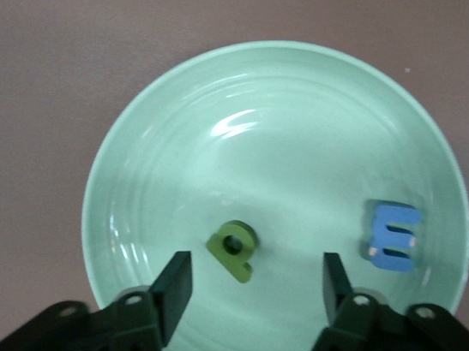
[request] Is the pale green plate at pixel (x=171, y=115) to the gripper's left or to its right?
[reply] From what I can see, left.
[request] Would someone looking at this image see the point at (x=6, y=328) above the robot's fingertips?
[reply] No.
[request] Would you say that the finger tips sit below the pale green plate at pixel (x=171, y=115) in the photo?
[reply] Yes.
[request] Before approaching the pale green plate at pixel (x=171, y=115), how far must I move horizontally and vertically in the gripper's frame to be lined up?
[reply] The gripper should go 4.6 cm to the left and 8.1 cm up.
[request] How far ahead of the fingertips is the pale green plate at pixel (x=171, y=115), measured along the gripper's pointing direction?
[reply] 2.0 cm more.
